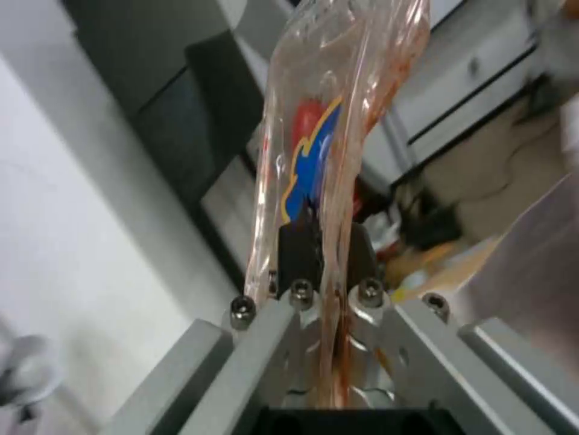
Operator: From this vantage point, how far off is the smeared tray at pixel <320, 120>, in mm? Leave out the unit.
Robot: 134
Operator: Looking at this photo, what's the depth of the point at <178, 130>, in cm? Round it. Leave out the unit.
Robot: 79
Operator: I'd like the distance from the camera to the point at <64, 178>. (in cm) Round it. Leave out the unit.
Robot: 69
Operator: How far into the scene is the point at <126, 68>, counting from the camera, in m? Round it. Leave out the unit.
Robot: 0.70
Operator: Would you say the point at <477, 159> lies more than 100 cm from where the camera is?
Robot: Yep
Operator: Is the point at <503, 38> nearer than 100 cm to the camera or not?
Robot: Nope
